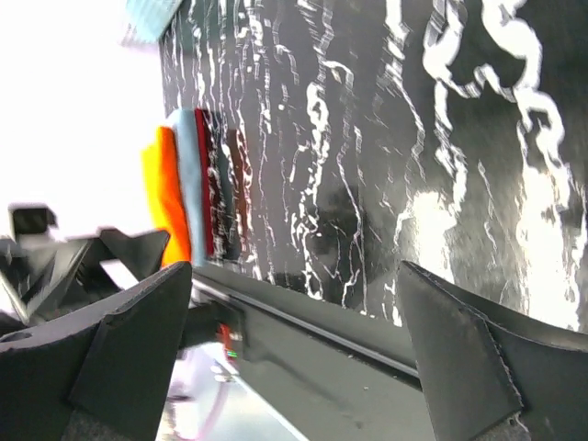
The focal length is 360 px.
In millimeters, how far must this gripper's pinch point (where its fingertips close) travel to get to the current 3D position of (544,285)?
132

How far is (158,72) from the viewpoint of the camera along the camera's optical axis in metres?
0.80

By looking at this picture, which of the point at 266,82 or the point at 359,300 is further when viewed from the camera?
the point at 266,82

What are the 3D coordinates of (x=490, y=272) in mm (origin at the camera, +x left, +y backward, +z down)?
(-110, -205, 27)

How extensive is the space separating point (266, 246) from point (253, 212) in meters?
0.05

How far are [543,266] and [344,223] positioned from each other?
6.09 inches

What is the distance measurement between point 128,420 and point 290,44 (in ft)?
1.13

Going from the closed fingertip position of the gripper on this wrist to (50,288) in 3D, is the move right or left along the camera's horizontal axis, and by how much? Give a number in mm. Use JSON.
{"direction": "left", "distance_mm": 207}

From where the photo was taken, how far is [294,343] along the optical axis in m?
0.40

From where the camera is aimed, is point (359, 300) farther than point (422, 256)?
Yes

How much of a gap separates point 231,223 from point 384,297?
0.30 m

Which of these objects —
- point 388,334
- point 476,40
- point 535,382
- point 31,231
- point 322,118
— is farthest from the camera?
point 31,231

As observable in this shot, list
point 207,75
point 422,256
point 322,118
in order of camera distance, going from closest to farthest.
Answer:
point 422,256, point 322,118, point 207,75

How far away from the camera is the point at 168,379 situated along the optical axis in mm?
122

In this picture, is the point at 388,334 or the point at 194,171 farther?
the point at 194,171

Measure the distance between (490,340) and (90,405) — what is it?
0.293ft

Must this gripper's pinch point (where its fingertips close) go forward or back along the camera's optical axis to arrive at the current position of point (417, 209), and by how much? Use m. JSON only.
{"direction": "forward", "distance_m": 0.094}

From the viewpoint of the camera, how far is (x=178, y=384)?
2.988 feet

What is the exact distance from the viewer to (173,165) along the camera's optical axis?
22.83 inches

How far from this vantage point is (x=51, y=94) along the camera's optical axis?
0.70 m

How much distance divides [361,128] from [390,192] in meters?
0.06

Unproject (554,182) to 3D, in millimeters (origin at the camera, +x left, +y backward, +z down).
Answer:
(-125, -173, -20)

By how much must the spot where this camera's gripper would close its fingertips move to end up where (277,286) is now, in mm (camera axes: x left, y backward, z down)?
(21, -272, 53)

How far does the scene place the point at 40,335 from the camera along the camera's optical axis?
76 millimetres

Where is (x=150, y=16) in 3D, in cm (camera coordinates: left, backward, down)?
(25.5, -61.5, -36.0)

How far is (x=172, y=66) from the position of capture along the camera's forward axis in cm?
69.3

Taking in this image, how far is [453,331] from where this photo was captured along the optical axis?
98 millimetres
